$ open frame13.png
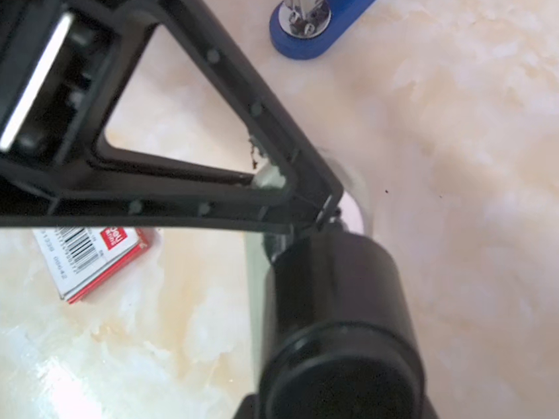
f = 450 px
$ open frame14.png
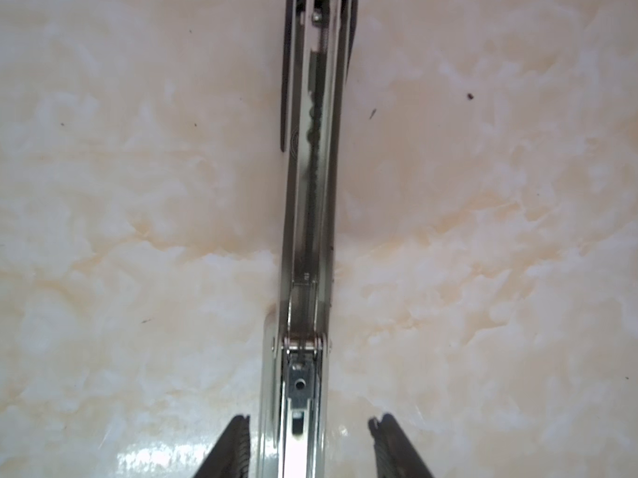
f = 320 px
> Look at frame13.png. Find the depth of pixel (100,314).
The estimated depth of pixel (100,314) from the camera is 21.8 centimeters.
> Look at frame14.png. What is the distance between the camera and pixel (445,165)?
By my estimate, pixel (445,165) is 16.2 centimeters from the camera.
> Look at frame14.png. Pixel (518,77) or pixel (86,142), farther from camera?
Between pixel (518,77) and pixel (86,142), the more distant from the lens is pixel (518,77).
